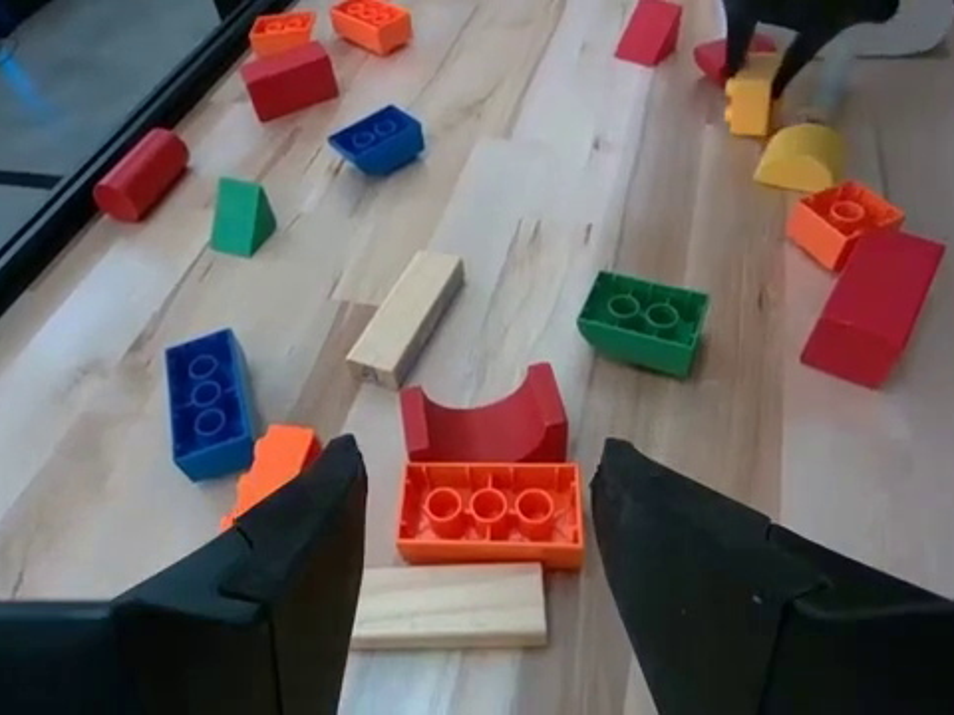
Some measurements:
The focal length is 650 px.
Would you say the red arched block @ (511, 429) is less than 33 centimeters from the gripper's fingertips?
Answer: Yes
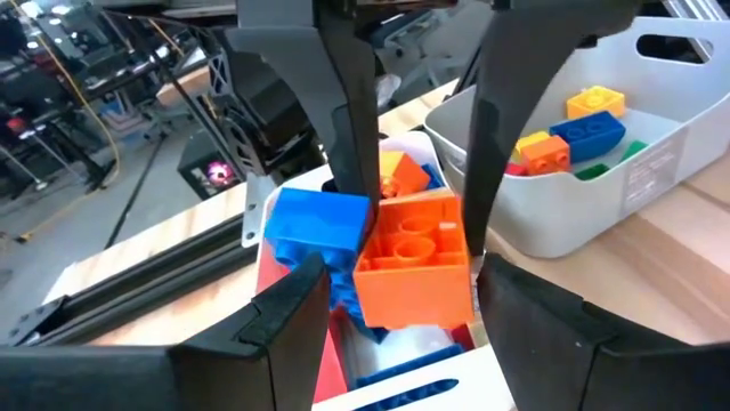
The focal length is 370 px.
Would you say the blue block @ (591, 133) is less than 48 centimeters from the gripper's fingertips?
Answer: Yes
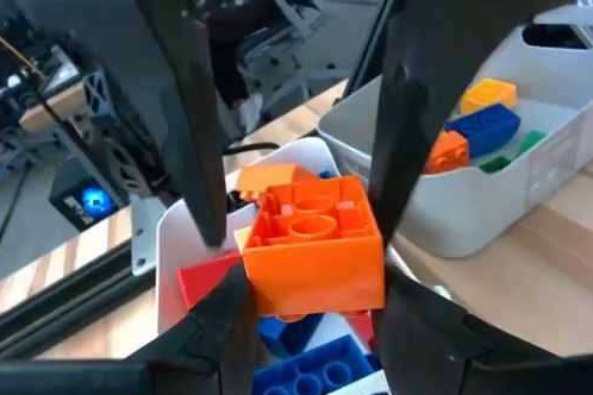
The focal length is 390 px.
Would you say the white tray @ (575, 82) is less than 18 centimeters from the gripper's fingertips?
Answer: No
